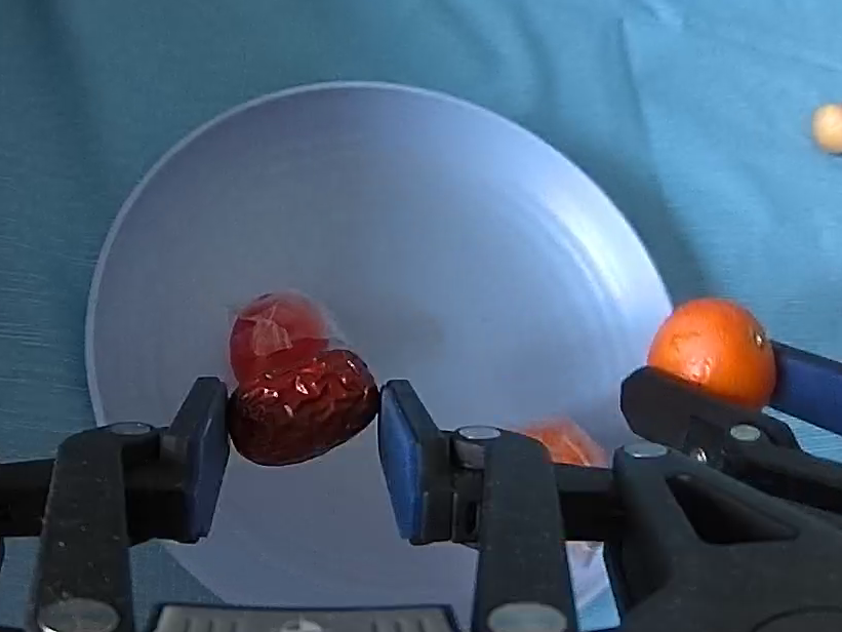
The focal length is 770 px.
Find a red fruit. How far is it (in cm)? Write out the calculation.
Location: (280, 326)
Edge pixels: (229, 350), (322, 314)
Apparent span = √((322 − 229)² + (350 − 314)²) = 100 px
True span ≈ 3.0 cm
Depth = focal length × true span / apparent span = 770 × 3.0 / 100 = 23.1 cm
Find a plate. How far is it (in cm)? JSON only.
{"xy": [463, 257], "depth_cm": 27.1}
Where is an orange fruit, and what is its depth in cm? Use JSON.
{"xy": [714, 345], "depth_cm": 17.4}
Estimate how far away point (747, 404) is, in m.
0.17
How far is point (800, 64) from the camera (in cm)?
38.5
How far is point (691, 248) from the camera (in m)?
0.30
